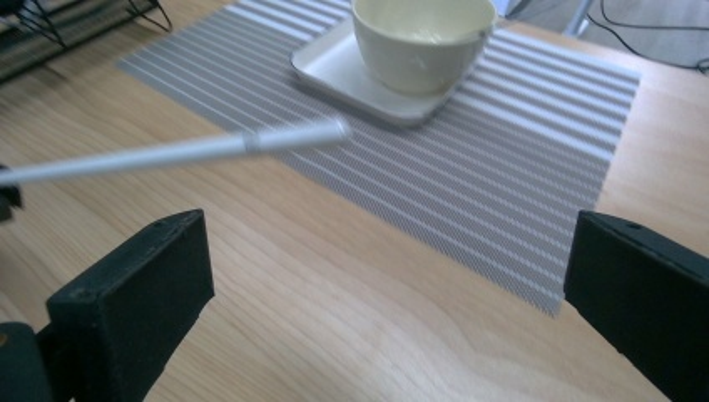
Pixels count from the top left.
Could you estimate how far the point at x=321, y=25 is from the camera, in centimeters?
about 41.5 cm

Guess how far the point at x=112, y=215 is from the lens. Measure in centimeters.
about 25.5 cm

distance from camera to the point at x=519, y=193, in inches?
about 10.5 in

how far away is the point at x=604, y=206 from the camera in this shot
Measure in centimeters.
about 26.1 cm

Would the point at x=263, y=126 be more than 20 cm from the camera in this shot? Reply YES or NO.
YES

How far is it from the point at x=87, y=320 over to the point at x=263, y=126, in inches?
about 10.7 in

